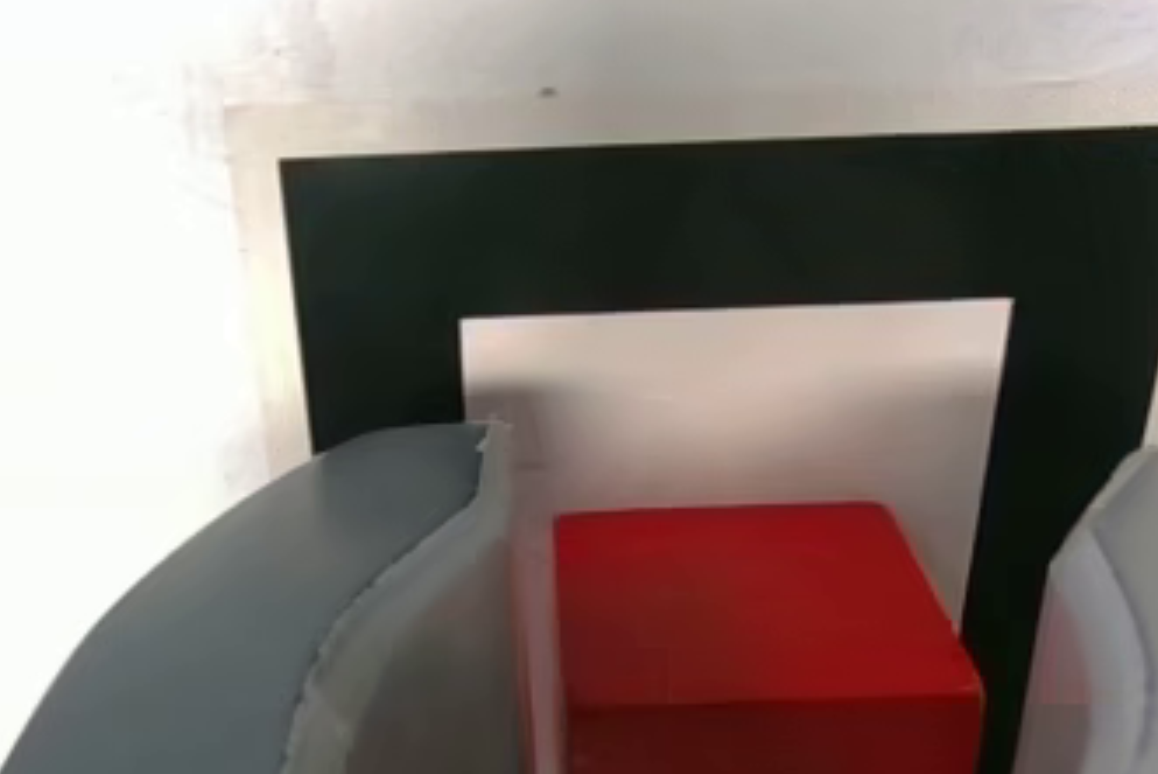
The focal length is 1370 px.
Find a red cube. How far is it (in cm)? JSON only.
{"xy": [764, 667], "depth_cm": 13.3}
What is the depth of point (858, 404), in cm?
15.7
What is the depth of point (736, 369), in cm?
15.5
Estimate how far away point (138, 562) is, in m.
0.17
